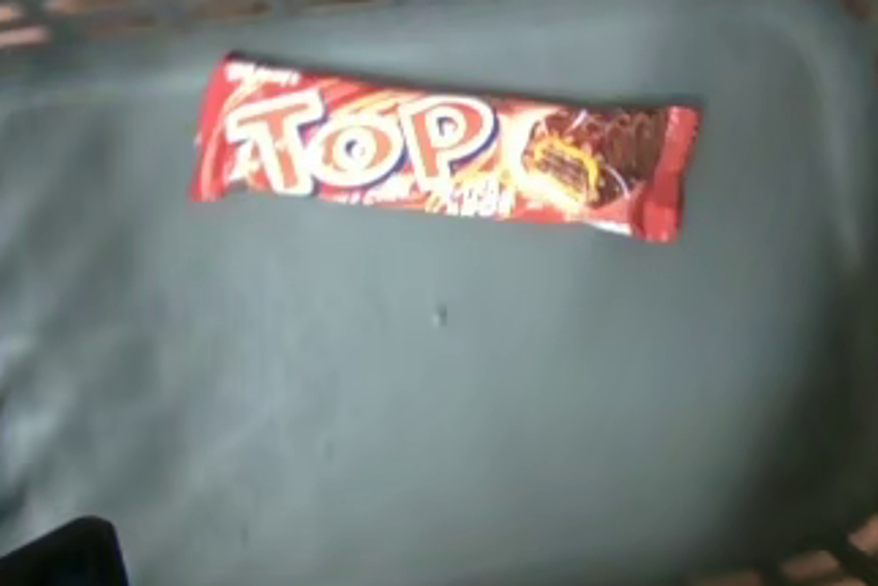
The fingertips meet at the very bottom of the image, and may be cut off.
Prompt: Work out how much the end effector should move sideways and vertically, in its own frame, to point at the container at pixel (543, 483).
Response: You'd move 0.1 centimeters right and 15.3 centimeters down.

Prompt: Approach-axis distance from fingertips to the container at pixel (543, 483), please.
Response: Looks like 19.3 centimeters.

